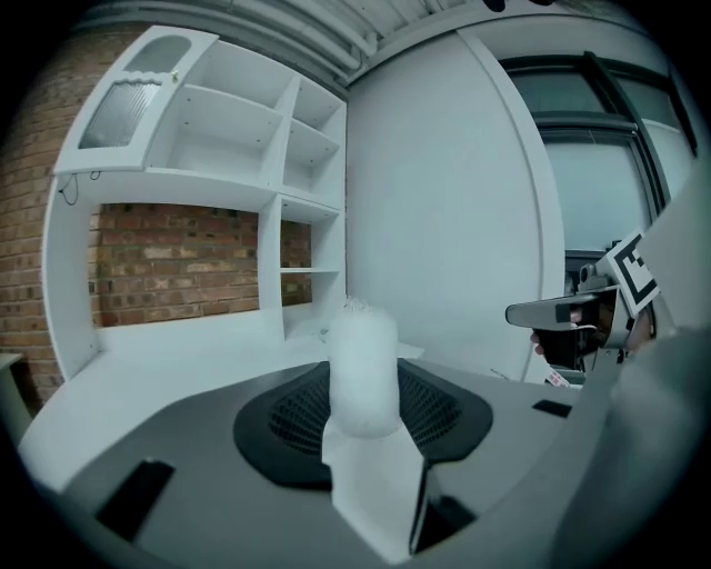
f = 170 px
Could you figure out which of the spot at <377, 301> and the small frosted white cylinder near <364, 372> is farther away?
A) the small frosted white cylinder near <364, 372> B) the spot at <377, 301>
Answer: B) the spot at <377, 301>
